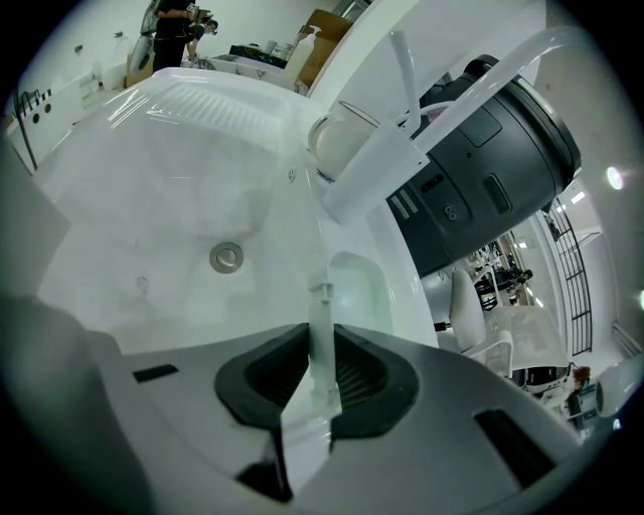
Q: Is the spot at [415, 199] nearer the camera than the white faucet at [374, 164] is? Return a boolean.
A: False
Q: Is the spot at [276, 154] nearer the camera than the spot at [235, 334] is? Return a boolean.
A: False
Q: Is the spot at [272, 185] nearer the camera than the spot at [387, 355] is? Return a boolean.
A: False
Q: Find the depth of the spot at [290, 143]. I need it in cm. No need to be exact. Just the number.
A: 25
Q: In three-dimensional space, how far apart are the white faucet at [374, 164] and the spot at [387, 355]? I need it in cm. No need to be exact. Just the number.
A: 14
Q: What's the range from the camera to the spot at [295, 115]? I need it in cm. No need to be exact. Just the number.
A: 28
